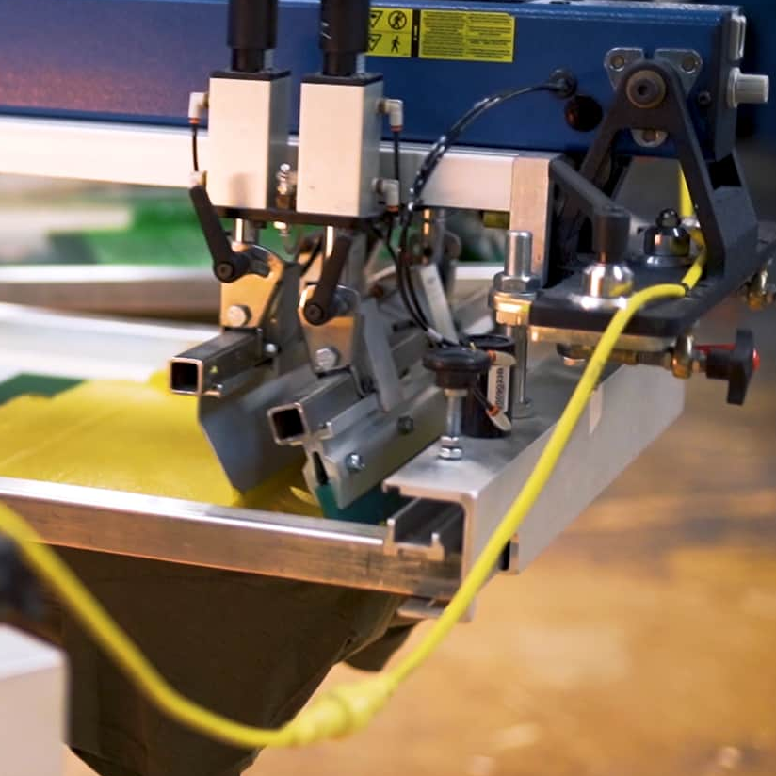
### What's the depth of the white metal block at <246, 138> in this frame (meters)? Leave out the unit.
2.01

### Depth of the spot at pixel <304, 124> from the viewer (meters)? Leave out the unit.
2.00

### What distance separates the spot at pixel <300, 51> from the camera (meters)? Leave out the unit.
2.07

### Estimate the true distance between the white metal block at <246, 138> and the spot at pixel <304, 124>. In meters, please. Leave out the unit.
0.04

### What depth does the camera see the spot at pixel <356, 384> at (meters)? Leave out the unit.
2.14

### how far is it the spot at pixel <300, 51> to the spot at pixel <683, 56>
In meters, please. Leave out the unit.
0.26

### Depth of the spot at pixel <683, 56> from the viewer (meters)? Leave out the unit.
1.96

